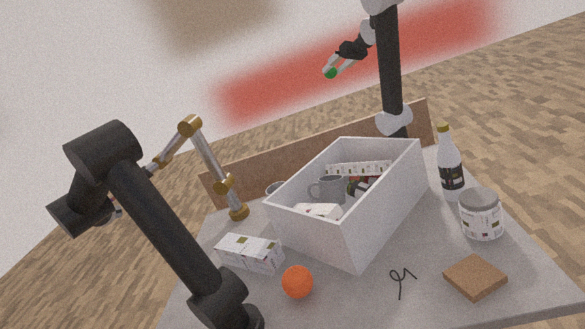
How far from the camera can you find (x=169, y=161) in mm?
1453

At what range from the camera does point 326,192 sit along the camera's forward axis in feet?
3.125

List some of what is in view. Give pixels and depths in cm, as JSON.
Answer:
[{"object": "box", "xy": [250, 253], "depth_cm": 94.3}, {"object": "jar", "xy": [480, 213], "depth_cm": 73.6}]

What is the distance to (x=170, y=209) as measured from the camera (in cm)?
68.7

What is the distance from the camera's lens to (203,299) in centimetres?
69.4

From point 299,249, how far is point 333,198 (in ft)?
0.593

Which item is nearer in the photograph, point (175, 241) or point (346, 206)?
point (175, 241)

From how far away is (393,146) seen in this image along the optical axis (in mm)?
1026

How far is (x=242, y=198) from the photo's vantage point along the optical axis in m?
1.505

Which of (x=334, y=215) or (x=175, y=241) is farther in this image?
(x=334, y=215)

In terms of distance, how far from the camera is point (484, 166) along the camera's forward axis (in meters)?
2.473

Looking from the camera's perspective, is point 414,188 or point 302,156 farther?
point 302,156

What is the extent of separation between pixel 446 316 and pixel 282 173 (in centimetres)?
90.4

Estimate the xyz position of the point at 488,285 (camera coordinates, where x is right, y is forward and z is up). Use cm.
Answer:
(39.1, 65.3, -24.2)

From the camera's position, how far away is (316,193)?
3.644 feet

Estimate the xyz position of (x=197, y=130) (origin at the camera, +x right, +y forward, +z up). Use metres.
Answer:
(-0.327, 1.124, 0.118)

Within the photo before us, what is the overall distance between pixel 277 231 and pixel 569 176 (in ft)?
6.909

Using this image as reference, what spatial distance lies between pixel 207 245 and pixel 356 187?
23.06 inches
